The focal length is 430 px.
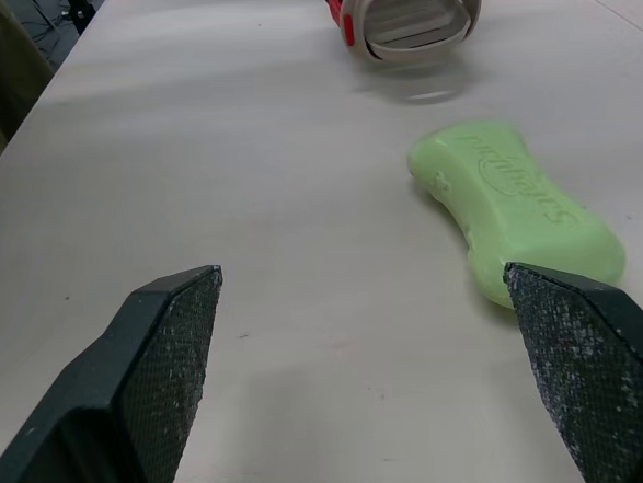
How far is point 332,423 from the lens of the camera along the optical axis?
0.117m

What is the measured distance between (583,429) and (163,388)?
0.233 feet

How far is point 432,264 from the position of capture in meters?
0.156

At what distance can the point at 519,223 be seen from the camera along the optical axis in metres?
0.141

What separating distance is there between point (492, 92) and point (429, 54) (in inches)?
1.60

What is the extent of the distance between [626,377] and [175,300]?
73mm

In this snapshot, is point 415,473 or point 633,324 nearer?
point 633,324

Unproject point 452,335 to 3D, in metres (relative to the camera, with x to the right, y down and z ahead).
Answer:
(0.041, 0.030, 0.134)

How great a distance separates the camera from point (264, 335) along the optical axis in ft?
0.449

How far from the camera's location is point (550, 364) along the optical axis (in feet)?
0.270

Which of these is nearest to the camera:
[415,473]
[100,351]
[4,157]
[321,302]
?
[100,351]

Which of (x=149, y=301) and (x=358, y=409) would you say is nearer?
(x=149, y=301)

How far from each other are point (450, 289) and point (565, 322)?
0.232 ft

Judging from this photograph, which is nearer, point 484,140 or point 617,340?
point 617,340

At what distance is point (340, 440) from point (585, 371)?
67mm

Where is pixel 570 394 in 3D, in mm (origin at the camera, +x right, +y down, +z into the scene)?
(45, 28, 76)

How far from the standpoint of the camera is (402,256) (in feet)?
0.526

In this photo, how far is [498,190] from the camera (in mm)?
154

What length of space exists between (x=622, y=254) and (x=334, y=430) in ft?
0.352

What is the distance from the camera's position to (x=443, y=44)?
234 mm

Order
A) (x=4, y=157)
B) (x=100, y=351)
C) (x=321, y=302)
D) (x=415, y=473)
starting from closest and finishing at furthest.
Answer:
(x=100, y=351) < (x=415, y=473) < (x=321, y=302) < (x=4, y=157)

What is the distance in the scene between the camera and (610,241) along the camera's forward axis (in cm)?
13.6

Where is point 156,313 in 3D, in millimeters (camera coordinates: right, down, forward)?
(-27, 12, 69)
